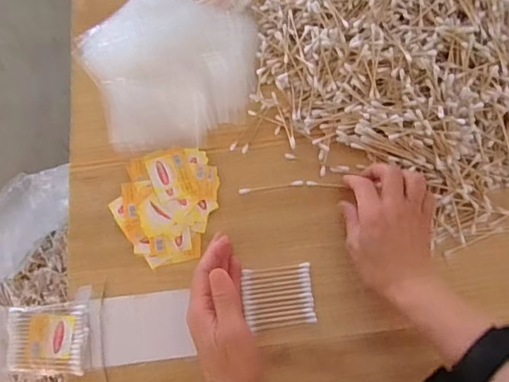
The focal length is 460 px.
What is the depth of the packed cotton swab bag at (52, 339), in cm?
43.6
